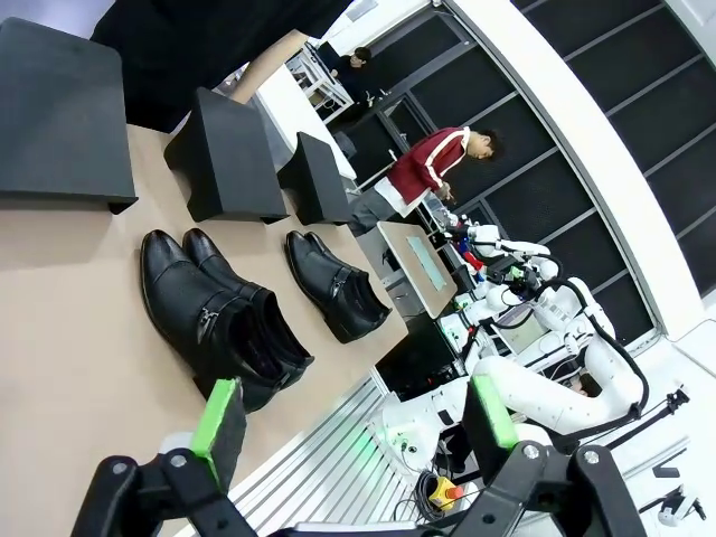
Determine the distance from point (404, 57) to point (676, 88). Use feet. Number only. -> 10.7
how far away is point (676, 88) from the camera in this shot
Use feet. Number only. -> 10.0
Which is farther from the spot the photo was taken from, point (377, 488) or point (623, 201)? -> point (623, 201)
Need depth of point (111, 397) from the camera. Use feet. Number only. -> 1.2
